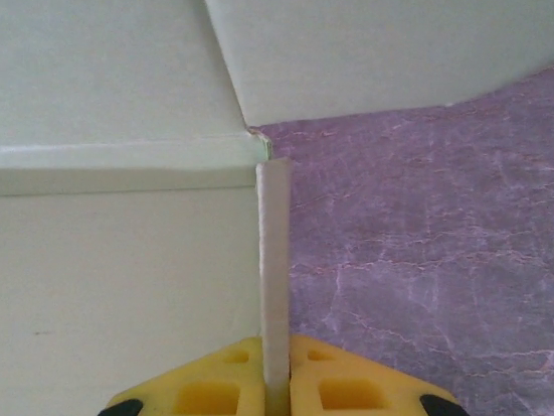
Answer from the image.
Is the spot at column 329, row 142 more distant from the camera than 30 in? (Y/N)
N
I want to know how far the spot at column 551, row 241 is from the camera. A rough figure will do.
Maybe 10 in.
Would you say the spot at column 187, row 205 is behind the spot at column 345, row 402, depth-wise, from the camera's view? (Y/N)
Y
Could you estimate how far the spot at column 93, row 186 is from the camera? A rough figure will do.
Roughly 4 in.
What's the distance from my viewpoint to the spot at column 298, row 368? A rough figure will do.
It's roughly 3 in from the lens.
